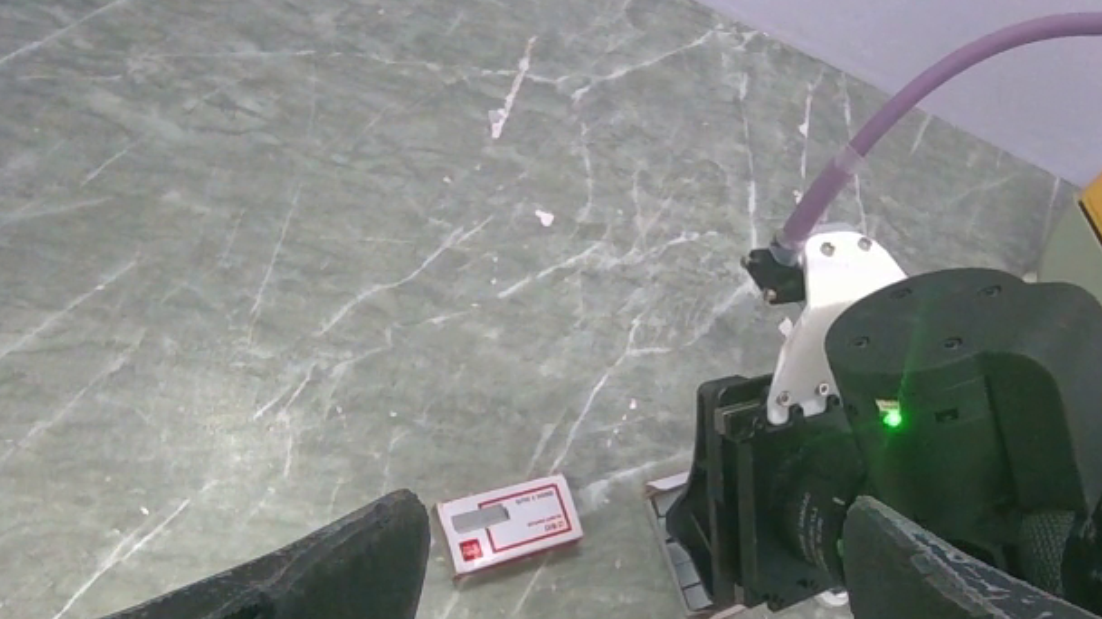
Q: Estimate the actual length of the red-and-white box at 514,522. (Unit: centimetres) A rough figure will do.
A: 7 cm
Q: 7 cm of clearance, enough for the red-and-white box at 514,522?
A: yes
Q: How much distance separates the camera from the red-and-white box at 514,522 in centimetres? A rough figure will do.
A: 40 cm
